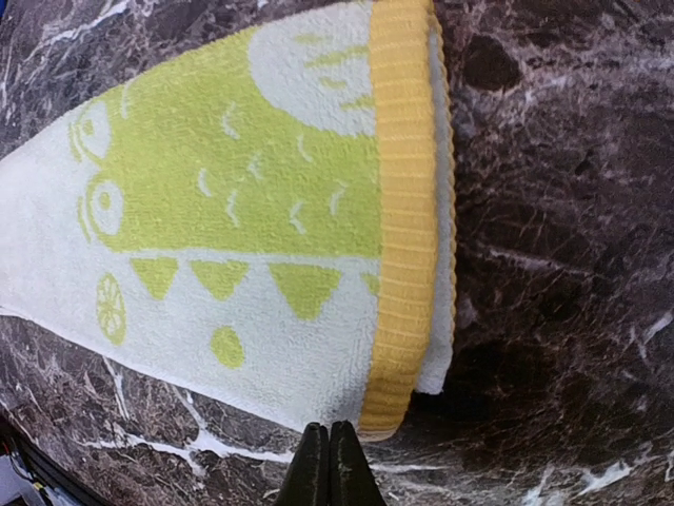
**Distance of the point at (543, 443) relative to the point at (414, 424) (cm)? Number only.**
4.3

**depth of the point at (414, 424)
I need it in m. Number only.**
0.104

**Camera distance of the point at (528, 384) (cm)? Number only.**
8.9

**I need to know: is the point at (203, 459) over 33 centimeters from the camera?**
nope

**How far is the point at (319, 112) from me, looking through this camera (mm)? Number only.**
93

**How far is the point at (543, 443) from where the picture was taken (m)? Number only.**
0.088

